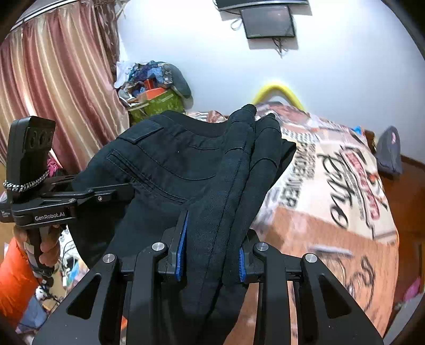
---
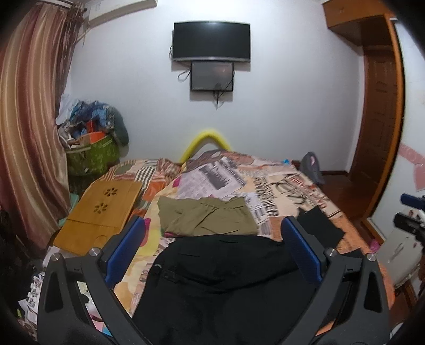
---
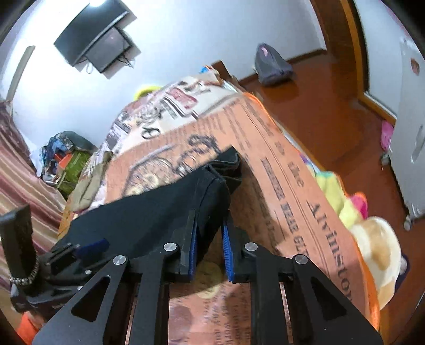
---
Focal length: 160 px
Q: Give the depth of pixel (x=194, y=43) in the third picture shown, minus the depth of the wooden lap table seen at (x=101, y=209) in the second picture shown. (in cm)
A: 50.3 centimeters
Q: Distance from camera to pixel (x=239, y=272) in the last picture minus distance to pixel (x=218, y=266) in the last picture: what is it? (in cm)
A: roughly -8.3 centimeters
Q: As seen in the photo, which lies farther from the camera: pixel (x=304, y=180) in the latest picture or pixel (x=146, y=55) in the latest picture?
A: pixel (x=146, y=55) in the latest picture
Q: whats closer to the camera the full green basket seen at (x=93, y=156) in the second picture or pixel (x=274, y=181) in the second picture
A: pixel (x=274, y=181) in the second picture
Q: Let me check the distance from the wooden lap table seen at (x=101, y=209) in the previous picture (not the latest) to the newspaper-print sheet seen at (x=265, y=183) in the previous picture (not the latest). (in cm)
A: roughly 78.7 centimeters
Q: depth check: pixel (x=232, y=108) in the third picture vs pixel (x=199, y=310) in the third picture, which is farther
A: pixel (x=232, y=108) in the third picture
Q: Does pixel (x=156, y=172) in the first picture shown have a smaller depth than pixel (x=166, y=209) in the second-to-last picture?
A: yes
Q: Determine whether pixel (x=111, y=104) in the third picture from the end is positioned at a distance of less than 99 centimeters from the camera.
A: no
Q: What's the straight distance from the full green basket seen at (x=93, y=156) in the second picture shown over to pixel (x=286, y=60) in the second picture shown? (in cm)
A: roughly 211.2 centimeters
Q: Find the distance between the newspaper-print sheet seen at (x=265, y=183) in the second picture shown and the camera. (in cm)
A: roughly 74.8 centimeters
